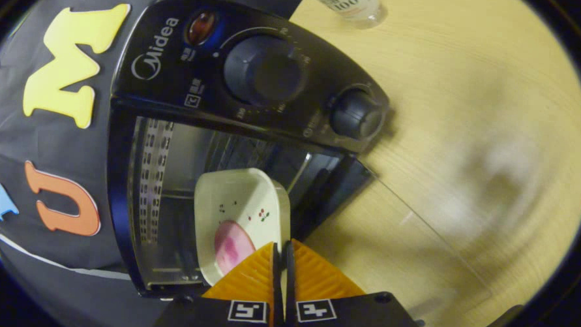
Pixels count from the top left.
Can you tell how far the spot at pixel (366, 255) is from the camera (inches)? 7.1 in
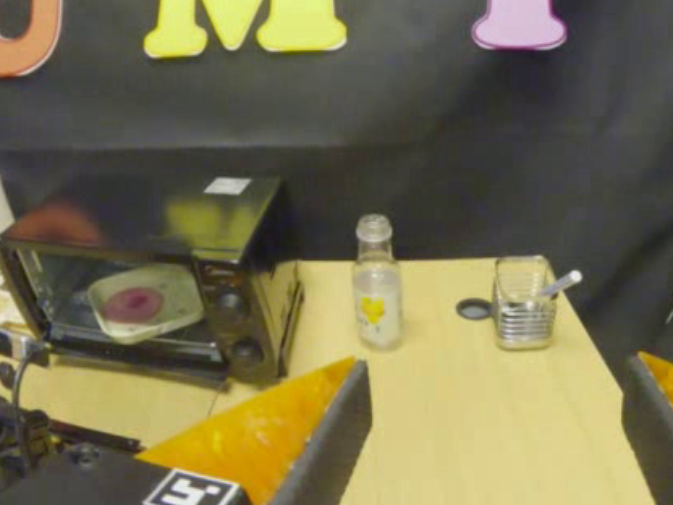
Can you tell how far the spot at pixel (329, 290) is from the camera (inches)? 30.9 in
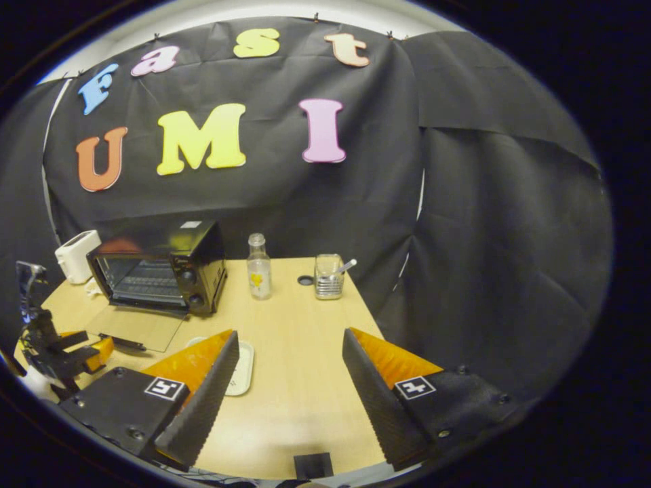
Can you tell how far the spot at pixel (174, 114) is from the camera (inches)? 20.3 in
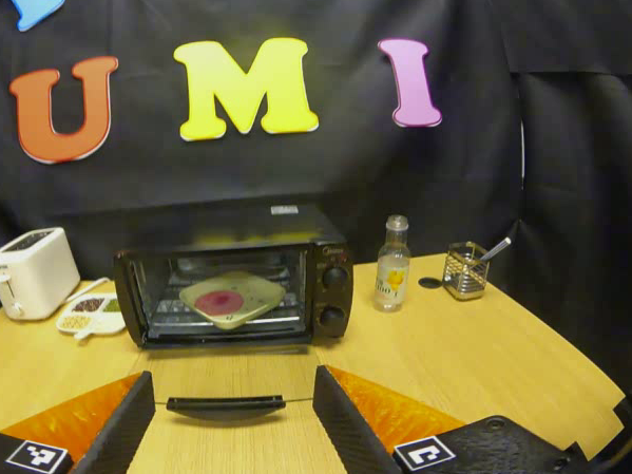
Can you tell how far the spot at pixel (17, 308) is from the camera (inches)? 16.7 in
